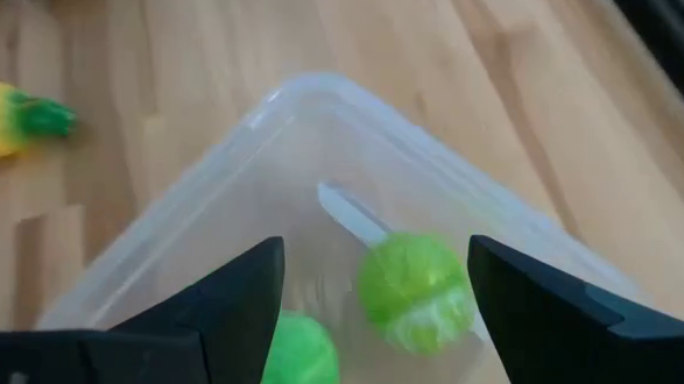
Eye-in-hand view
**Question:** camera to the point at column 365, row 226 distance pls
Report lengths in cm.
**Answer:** Looks like 21.2 cm.

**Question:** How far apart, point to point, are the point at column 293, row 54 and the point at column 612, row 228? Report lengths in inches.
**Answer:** Estimated: 8.6 in.

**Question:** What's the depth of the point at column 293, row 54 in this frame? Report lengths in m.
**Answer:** Roughly 0.255 m from the viewpoint.

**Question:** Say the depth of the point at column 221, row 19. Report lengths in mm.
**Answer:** That's 271 mm.

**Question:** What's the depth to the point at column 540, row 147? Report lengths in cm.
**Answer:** The point at column 540, row 147 sits about 21.7 cm away.

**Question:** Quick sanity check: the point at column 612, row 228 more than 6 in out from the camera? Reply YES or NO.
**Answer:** YES

